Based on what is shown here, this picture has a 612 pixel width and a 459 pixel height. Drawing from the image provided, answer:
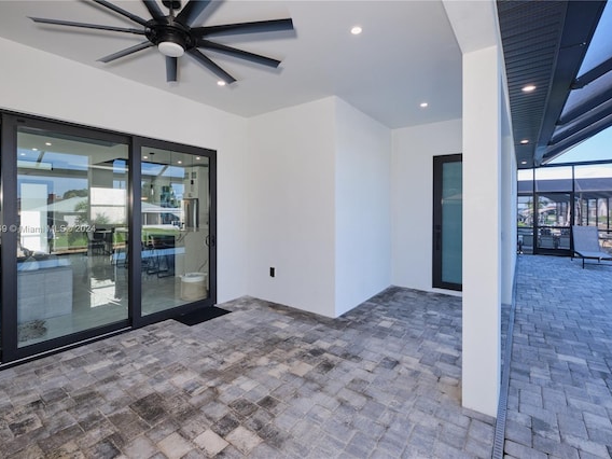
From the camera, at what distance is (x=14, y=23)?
252cm

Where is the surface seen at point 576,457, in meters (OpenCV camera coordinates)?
(1.63, 1.37, 1.86)

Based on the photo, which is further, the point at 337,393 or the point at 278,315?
the point at 278,315

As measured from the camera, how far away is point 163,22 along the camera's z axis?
209 centimetres

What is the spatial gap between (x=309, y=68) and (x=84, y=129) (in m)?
2.55

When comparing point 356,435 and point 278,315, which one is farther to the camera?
point 278,315

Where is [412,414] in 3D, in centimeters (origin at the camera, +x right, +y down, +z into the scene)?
(77, 134, 223)

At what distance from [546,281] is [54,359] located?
27.2ft

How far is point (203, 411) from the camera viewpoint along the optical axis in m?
2.26

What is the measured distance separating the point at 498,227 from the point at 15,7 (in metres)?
3.98

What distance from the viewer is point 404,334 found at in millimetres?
3651

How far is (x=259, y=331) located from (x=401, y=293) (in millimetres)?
2774

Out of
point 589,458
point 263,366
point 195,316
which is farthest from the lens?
point 195,316

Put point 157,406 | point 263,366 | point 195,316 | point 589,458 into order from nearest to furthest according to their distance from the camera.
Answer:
point 589,458, point 157,406, point 263,366, point 195,316

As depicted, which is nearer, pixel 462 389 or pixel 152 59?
pixel 462 389

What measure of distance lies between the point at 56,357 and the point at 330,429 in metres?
2.83

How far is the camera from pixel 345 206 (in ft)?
14.3

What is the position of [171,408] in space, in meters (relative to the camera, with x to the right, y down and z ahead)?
(-1.00, 1.33, 2.27)

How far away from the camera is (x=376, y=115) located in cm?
491

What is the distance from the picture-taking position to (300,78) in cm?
352

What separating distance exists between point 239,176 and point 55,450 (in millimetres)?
3919

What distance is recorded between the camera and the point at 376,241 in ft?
17.2

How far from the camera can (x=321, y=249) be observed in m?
4.28
